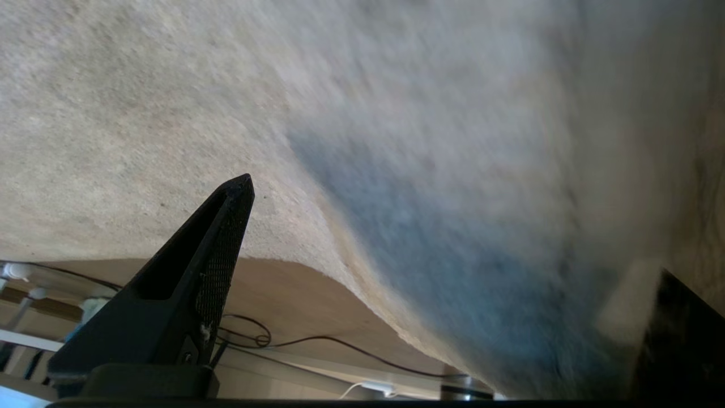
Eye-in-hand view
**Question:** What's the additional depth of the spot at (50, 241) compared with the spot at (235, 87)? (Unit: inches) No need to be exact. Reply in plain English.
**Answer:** The camera's distance to the spot at (50, 241) is greater than its distance to the spot at (235, 87) by 14 in.

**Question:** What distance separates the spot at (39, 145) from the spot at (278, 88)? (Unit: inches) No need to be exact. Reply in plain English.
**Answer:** The 3D distance between the spot at (39, 145) and the spot at (278, 88) comes to 9 in.

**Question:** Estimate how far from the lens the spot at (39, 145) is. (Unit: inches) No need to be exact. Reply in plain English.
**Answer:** Looking through the camera, the spot at (39, 145) is about 10 in away.

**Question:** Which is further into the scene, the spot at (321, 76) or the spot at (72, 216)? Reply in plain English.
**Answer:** When the spot at (321, 76) and the spot at (72, 216) are compared by camera distance, the farther is the spot at (72, 216).

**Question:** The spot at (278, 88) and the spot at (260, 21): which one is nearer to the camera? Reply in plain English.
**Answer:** Looking at the spot at (278, 88) and the spot at (260, 21), what sits nearer the lens is the spot at (260, 21).

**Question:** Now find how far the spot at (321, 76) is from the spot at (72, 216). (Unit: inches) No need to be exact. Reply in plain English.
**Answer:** The real-world distance between the spot at (72, 216) and the spot at (321, 76) is approximately 16 in.

